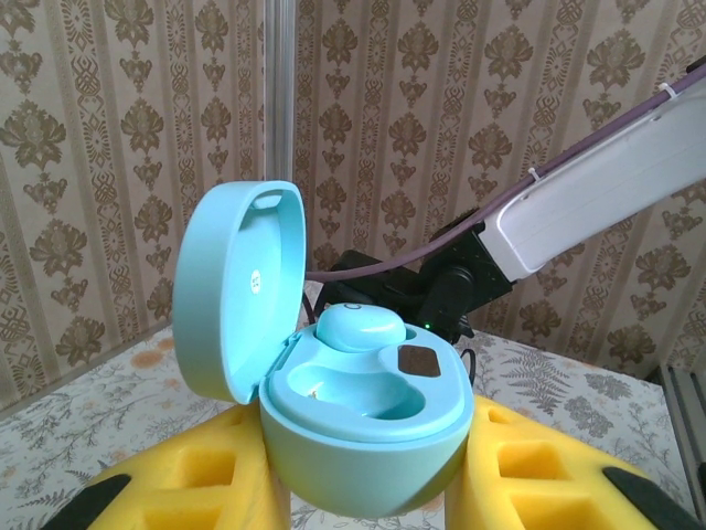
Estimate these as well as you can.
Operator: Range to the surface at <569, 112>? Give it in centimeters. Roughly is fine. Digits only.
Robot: 62
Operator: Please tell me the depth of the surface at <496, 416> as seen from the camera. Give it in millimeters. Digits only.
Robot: 81
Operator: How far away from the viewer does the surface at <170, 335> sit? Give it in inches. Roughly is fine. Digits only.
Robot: 25
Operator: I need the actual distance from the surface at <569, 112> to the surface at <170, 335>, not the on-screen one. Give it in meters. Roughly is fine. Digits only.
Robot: 0.68
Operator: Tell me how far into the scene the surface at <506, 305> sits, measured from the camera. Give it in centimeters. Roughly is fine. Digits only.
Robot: 76
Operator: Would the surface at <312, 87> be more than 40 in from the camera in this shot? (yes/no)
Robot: no
